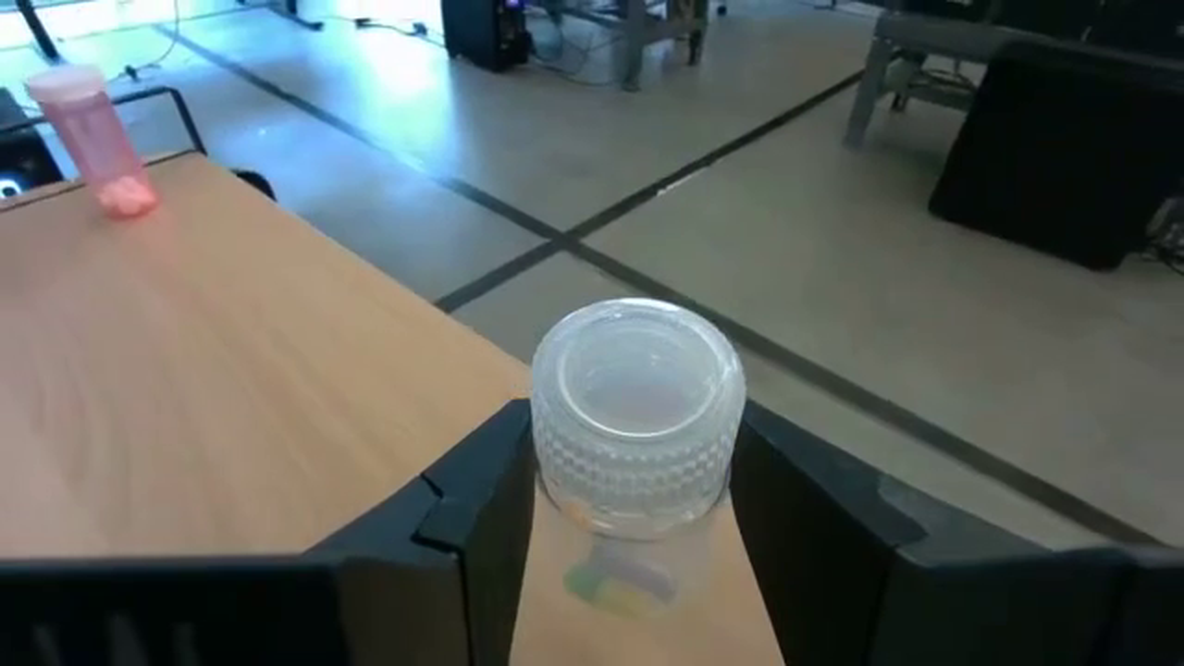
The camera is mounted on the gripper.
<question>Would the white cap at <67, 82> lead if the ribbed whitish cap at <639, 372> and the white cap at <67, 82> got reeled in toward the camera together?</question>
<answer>no</answer>
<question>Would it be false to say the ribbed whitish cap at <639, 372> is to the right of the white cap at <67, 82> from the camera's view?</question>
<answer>no</answer>
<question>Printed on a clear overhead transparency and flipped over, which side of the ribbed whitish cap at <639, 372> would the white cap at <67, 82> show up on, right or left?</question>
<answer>right</answer>
